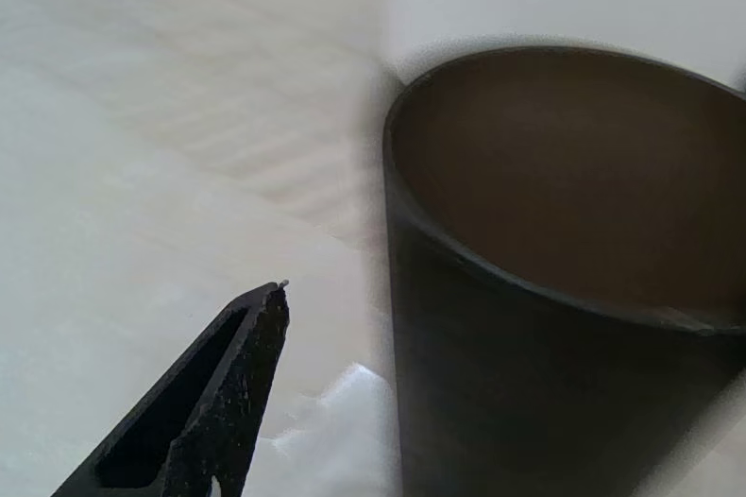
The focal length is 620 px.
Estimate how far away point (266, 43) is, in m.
0.412
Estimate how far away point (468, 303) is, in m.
0.091
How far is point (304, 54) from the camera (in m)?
0.406
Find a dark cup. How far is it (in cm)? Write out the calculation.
Location: (618, 215)
Opposite edges: (607, 52), (632, 493)
Apparent span = √((632 − 607)² + (493 − 52)²) = 442 px
Actual span ≈ 8.8 cm
Depth = focal length × actual span / apparent span = 620 × 8.8 / 442 = 12.3 cm
